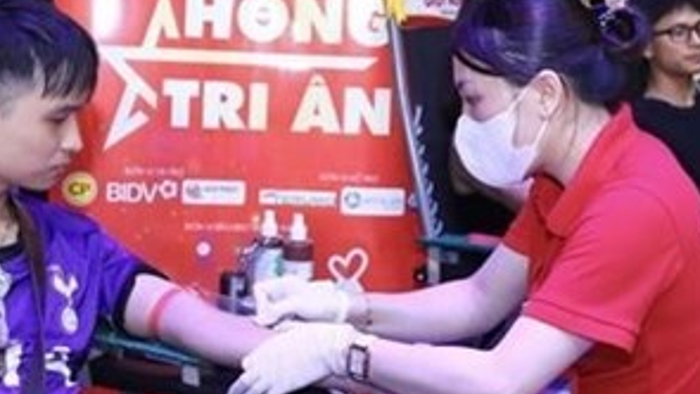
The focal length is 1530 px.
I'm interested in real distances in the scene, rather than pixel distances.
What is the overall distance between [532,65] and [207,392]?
584 mm

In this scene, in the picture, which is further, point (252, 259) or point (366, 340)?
point (252, 259)

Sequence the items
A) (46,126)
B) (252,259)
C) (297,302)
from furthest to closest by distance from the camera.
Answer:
(252,259), (297,302), (46,126)

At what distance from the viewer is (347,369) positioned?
1.89 meters

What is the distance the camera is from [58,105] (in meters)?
1.86

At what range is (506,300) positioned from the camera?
7.32ft

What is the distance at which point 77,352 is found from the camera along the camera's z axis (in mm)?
1994

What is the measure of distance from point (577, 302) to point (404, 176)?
1287 mm

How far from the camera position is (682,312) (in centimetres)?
186

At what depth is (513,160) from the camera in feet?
6.56

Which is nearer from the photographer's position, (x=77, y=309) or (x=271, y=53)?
(x=77, y=309)

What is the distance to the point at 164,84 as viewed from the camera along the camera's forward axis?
2.86m

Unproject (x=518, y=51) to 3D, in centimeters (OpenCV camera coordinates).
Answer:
(21, -18, 194)

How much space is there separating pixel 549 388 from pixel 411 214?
116 centimetres

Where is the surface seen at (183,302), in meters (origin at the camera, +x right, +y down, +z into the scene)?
(-0.22, 0.14, 2.06)

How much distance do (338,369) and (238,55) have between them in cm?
115

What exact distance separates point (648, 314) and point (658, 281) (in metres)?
0.06

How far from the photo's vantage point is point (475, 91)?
6.54 feet

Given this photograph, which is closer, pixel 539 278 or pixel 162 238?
pixel 539 278

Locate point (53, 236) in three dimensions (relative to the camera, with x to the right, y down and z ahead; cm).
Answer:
(-39, 5, 202)

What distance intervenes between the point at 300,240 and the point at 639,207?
47.3 inches

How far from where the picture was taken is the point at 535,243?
2157 mm

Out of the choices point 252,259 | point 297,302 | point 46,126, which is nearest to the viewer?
point 46,126
